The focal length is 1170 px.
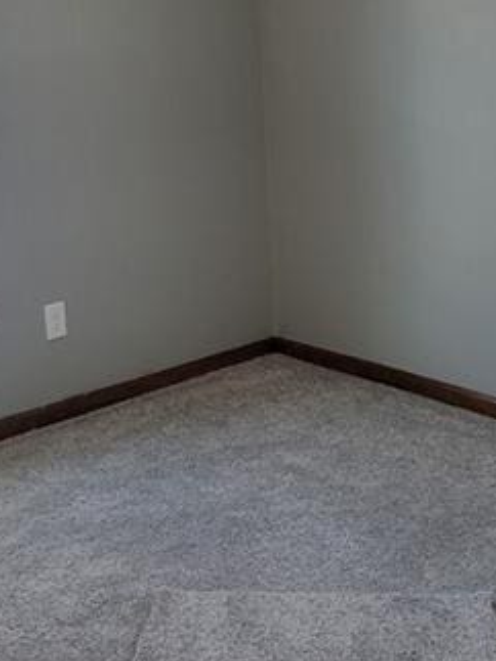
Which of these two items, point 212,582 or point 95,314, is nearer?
point 212,582

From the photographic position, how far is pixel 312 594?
2.82 meters

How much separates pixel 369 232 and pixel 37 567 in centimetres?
177

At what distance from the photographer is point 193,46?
421cm

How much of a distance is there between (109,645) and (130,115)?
80.5 inches

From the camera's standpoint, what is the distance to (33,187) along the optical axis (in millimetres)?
3871

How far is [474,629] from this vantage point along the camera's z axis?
262 cm

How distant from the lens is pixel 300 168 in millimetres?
4384

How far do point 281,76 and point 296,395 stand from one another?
1.20 metres

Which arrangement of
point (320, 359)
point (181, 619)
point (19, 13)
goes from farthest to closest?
1. point (320, 359)
2. point (19, 13)
3. point (181, 619)

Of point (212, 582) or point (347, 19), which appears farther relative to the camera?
point (347, 19)

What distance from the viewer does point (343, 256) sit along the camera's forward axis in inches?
169

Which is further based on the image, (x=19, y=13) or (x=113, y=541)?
(x=19, y=13)

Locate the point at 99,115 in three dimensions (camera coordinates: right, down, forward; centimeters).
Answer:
(-52, -75, 399)

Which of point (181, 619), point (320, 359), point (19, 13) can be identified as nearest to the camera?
point (181, 619)

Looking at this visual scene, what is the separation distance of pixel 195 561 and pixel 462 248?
1.45 metres

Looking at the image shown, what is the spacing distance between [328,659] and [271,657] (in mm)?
122

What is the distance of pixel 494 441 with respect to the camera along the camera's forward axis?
3688 mm

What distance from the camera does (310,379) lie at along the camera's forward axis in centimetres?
435

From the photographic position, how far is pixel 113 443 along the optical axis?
12.6ft

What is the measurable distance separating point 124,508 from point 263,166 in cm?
168

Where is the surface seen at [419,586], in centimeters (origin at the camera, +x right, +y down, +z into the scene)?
(40, 60, 284)

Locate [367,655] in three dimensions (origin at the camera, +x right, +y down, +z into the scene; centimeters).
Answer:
(25, 68, 255)
